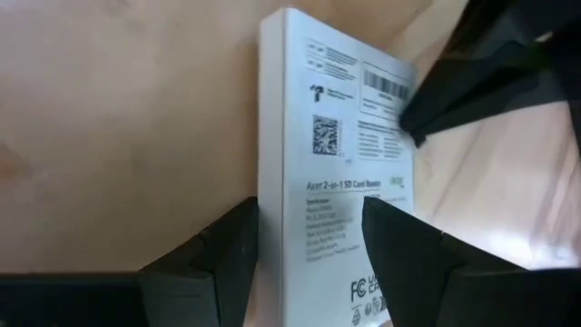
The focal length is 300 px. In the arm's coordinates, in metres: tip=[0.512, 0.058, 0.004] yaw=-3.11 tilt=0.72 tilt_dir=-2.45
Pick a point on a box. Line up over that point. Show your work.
Box: at (328, 163)
Going straight down, the gripper lands at: (318, 210)
Offset right in the picture ≈ 0.001 m
Offset up in the picture ≈ 0.017 m
Picture right, in the arm's axes = (cos(yaw), sin(yaw)) = (cos(-3.11), sin(-3.11)) = (-1.000, -0.032)
Picture up, in the arm's axes = (-sin(yaw), cos(yaw)) = (0.032, -1.000)
Move = offset right × picture right + offset up × picture up = 0.001 × (-1.000, -0.032) + 0.017 × (0.032, -1.000) = (0.000, -0.017) m
Goal = tip + move = (0.512, 0.058) + (0.000, -0.017) = (0.512, 0.041) m
Length of the move = √(0.000² + (-0.017)²) = 0.017 m
Lined up to begin with (within 0.02 m)? 0.017 < 0.02, so yes
